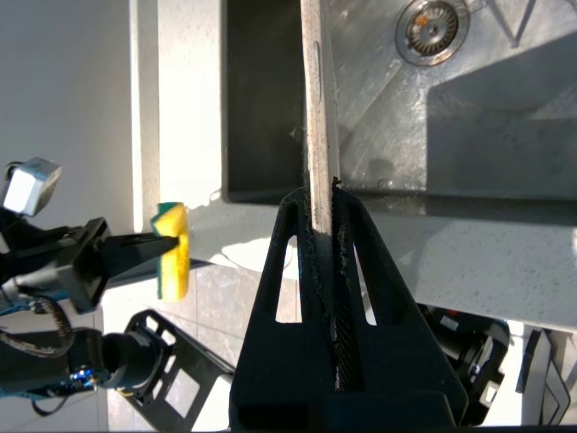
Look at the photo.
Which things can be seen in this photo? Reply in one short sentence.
There is a metal sink with a drain, a pale counter, a thin board in a black gripper, and another robot arm holding a sponge.
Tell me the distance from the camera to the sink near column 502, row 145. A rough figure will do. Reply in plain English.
Its depth is about 0.58 m.
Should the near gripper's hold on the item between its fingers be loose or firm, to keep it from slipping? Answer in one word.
Firm
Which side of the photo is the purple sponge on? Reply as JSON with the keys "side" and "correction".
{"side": "left", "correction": "The sponge is yellow and green, not purple."}
